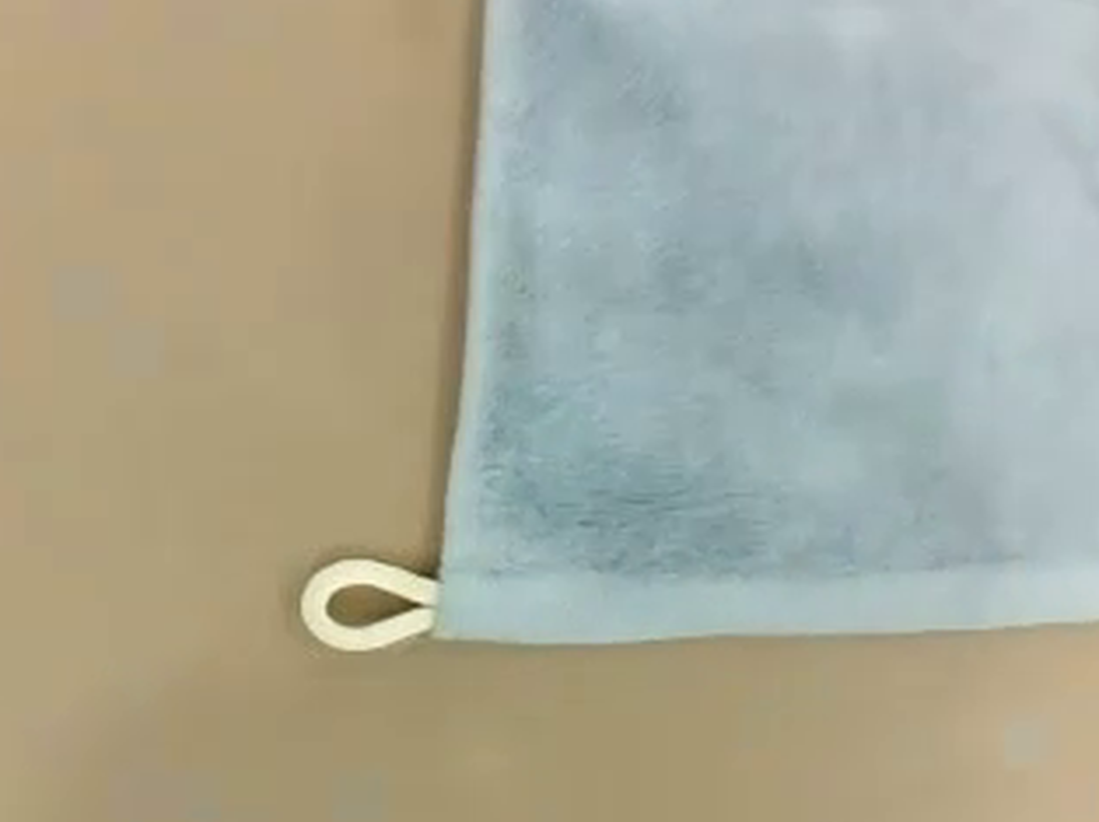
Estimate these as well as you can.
<question>Taking the small white loop tag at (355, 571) as the reference point, is the towel at (978, 75) to the right or to the left in the picture?</question>
<answer>right</answer>
<question>Is the small white loop tag too broad to fit between fingers with a 0.009 m opening?</question>
<answer>Yes.</answer>
<question>in the photo, does the small white loop tag have to go down or up to get to the towel at (978, 75)?</question>
<answer>up</answer>
